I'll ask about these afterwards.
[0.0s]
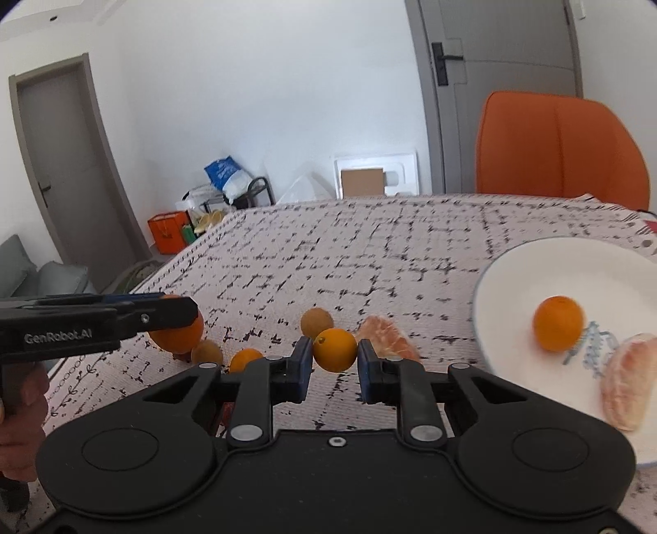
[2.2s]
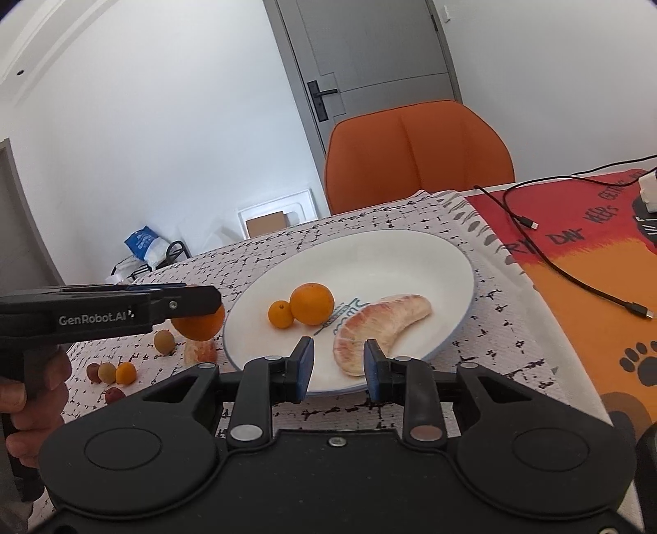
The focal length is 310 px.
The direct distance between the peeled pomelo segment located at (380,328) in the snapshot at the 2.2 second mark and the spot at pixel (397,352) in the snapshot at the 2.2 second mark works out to 21 millimetres.
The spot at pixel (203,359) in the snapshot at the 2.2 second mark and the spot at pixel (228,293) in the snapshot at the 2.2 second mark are 131 millimetres apart.
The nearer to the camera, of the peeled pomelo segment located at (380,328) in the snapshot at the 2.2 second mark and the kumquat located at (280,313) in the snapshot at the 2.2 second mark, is the peeled pomelo segment.
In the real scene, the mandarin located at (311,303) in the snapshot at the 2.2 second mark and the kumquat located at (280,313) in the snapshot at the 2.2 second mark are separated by 30 millimetres, point to point.
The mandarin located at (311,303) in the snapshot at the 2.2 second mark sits 250 millimetres from the camera.
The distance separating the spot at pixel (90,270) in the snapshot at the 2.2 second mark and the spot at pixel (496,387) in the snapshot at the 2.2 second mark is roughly 2907 millimetres.
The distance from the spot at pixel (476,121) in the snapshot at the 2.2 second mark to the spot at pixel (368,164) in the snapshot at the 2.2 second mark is 310 millimetres.
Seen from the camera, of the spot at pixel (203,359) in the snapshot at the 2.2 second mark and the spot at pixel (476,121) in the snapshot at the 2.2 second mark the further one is the spot at pixel (476,121) in the snapshot at the 2.2 second mark.
